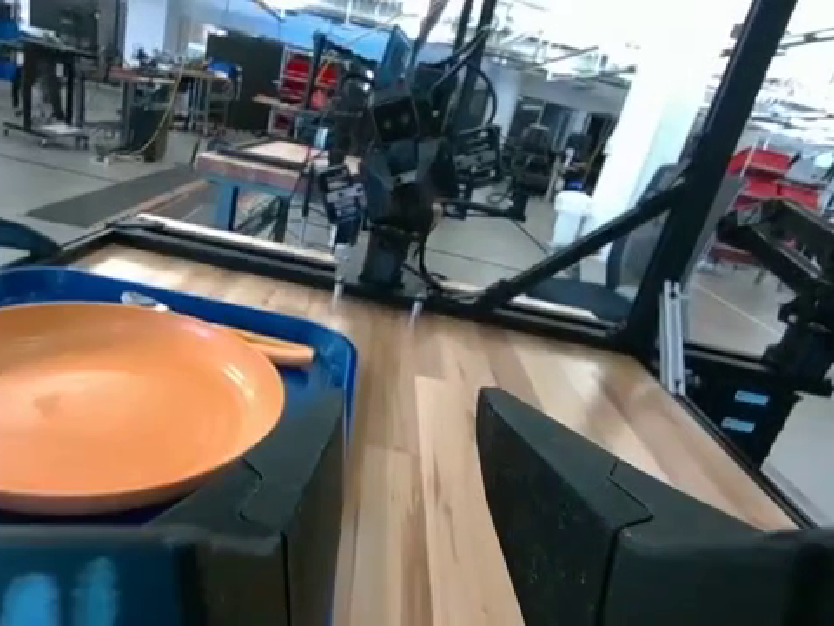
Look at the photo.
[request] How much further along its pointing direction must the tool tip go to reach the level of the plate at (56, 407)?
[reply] Around 24.1cm
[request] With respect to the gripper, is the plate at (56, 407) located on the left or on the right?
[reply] Left
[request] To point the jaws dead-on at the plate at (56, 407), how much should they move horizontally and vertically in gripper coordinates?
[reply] Left by 22.4cm, down by 13.2cm
